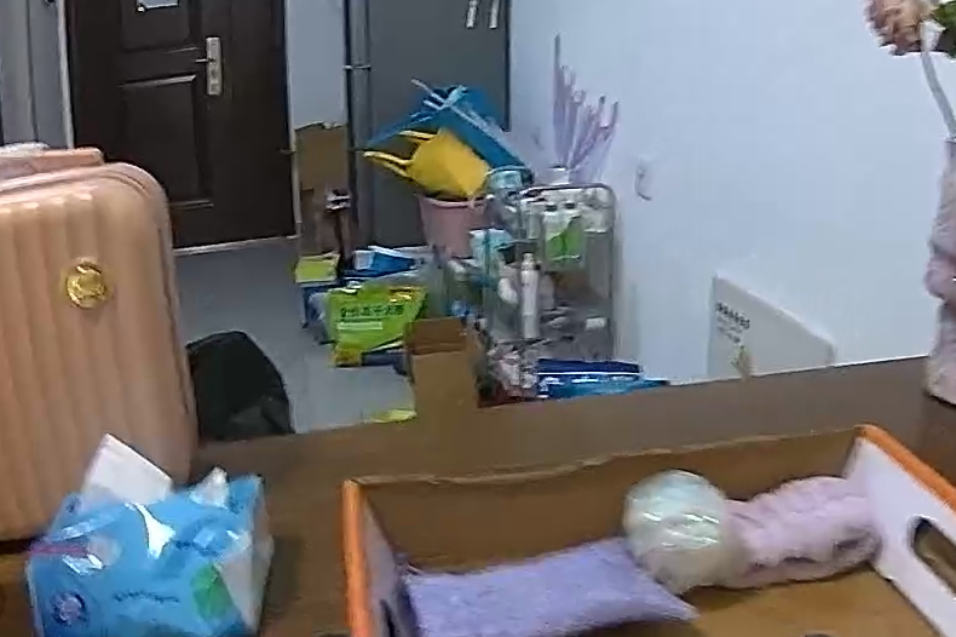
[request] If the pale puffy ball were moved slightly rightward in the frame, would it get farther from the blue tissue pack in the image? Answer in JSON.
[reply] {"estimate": "yes"}
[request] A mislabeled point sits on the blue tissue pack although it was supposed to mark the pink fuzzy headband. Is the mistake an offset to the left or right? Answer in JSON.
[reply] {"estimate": "left"}
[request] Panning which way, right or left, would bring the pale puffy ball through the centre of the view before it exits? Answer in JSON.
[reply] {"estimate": "right"}
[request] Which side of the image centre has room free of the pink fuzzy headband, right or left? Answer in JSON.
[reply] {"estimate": "left"}
